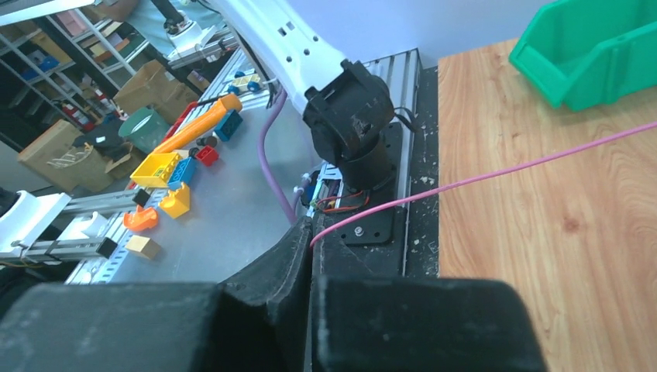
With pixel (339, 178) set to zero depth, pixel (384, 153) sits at -7.3 centimeters.
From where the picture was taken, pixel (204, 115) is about 70.7 centimeters away.
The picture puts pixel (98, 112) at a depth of 360.9 centimeters.
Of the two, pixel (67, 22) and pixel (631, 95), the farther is pixel (67, 22).
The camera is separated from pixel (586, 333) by 24.1 centimeters.
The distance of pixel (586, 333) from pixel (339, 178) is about 30.3 centimeters.
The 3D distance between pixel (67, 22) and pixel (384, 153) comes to 396.7 centimeters.
